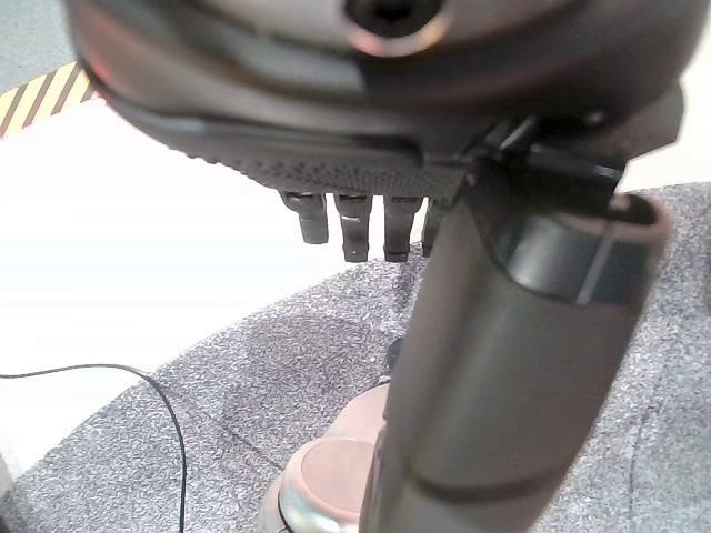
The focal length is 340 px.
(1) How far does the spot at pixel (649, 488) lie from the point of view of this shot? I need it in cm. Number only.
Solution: 49.4
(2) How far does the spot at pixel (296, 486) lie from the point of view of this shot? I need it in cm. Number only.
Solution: 18.8
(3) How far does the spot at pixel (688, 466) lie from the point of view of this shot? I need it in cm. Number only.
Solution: 49.2
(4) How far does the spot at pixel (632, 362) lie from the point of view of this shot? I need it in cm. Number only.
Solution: 49.9
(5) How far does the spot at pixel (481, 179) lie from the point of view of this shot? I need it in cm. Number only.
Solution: 6.0
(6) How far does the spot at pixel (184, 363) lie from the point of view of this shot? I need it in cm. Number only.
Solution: 54.5
